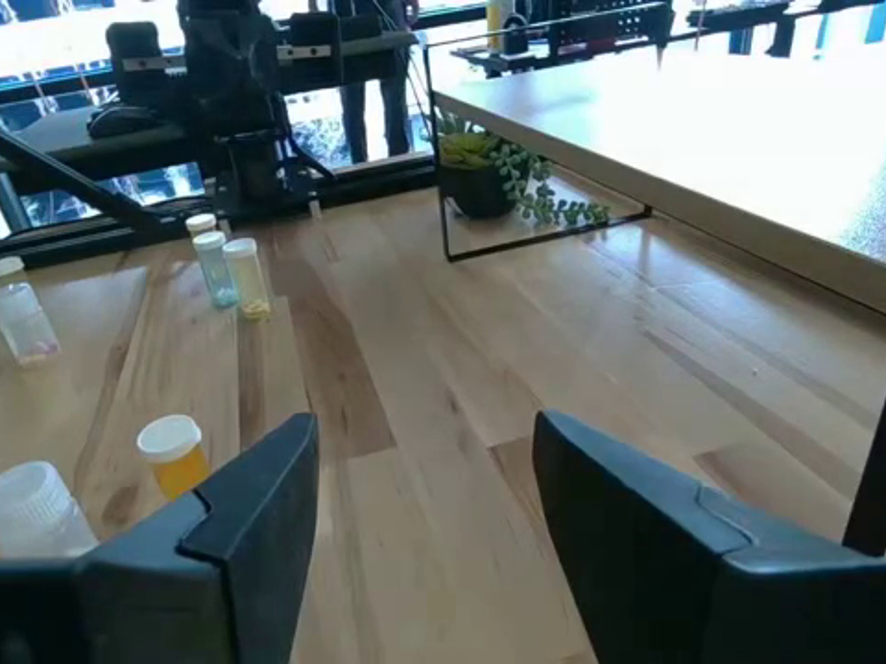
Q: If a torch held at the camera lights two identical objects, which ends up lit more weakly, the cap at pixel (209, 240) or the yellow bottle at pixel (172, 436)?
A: The cap.
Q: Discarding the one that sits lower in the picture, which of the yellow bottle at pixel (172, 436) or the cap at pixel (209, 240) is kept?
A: The cap.
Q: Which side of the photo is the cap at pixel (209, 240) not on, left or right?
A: Right.
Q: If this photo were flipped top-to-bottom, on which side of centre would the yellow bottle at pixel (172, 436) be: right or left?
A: Left.
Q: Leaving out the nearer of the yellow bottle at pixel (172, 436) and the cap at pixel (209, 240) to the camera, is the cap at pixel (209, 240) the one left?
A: Yes.
